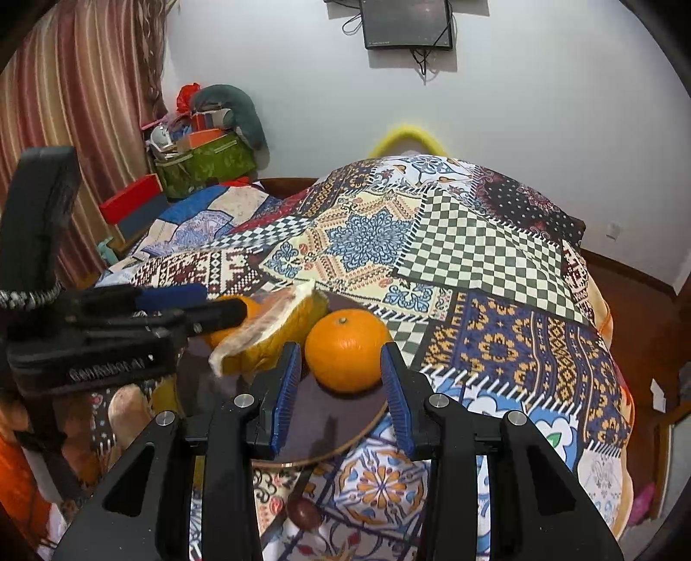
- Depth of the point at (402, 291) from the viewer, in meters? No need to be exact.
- 0.29 m.
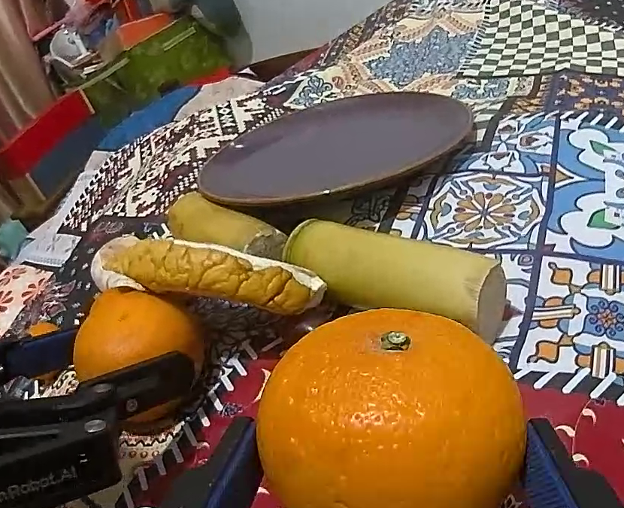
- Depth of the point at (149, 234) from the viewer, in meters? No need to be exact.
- 0.33 m.
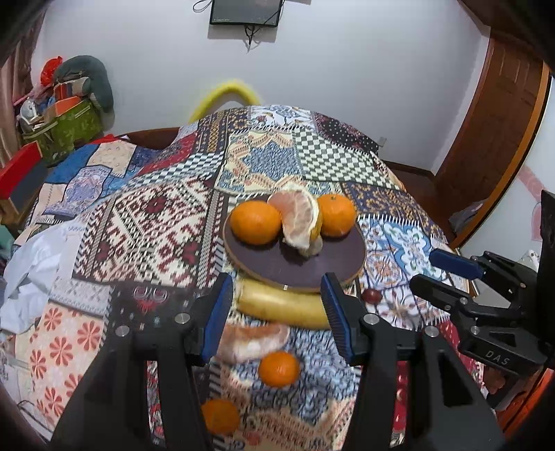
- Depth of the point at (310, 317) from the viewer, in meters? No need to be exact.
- 0.19 m.
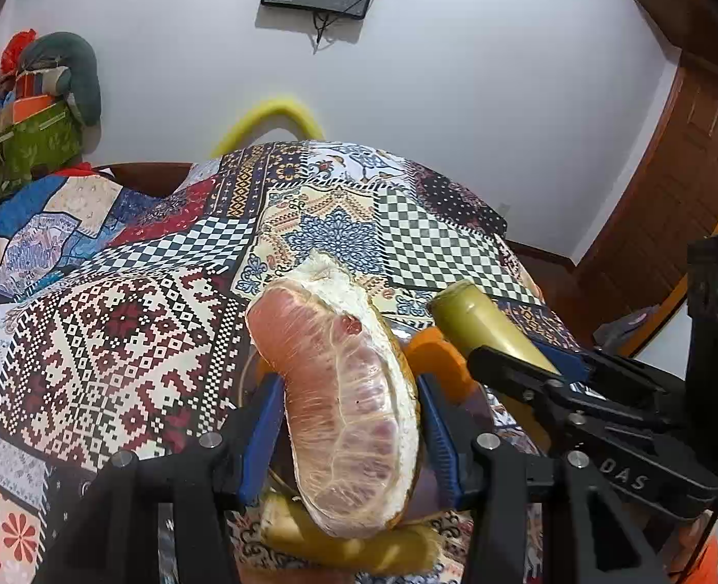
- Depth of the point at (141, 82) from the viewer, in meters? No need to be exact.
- 0.86 m.
